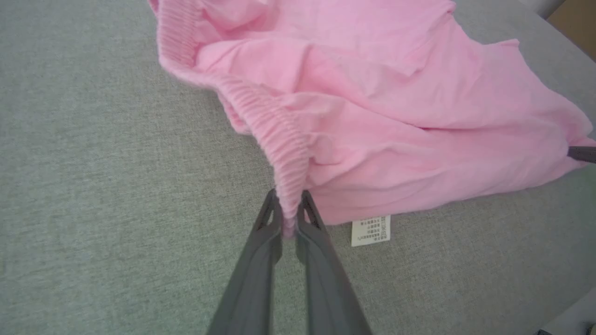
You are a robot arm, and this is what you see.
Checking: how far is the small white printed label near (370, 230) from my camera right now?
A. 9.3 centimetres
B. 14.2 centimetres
B
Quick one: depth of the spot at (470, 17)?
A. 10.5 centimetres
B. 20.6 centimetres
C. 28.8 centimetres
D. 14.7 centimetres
C
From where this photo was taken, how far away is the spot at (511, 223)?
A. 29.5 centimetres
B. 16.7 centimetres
B
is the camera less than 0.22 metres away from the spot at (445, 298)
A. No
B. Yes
B
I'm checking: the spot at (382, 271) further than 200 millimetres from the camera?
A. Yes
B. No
B
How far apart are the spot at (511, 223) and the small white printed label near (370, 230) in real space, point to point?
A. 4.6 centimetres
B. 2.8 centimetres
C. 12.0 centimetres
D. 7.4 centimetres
C
